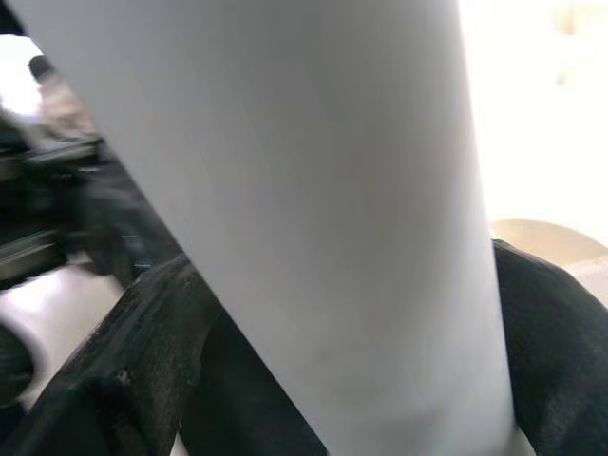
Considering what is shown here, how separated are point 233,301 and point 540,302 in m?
0.050

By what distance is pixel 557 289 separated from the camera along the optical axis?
6.3cm

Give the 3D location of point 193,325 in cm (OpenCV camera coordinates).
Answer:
(-2.1, 1.9, 7.3)

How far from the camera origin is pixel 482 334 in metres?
0.062

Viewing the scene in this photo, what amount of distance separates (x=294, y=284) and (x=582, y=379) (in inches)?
1.75

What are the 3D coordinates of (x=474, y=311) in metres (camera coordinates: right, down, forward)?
(0.027, 0.014, 0.061)

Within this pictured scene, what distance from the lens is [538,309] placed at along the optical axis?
0.063 m

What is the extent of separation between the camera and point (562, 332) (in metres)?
0.059

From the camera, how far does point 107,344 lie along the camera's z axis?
60 mm

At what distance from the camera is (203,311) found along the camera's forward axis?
0.076 m

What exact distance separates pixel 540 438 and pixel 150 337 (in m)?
0.065

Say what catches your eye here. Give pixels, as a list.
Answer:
- white leg (313,218)

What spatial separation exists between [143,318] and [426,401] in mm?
48

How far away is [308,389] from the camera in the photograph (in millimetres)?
65

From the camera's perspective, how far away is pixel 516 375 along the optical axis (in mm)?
64
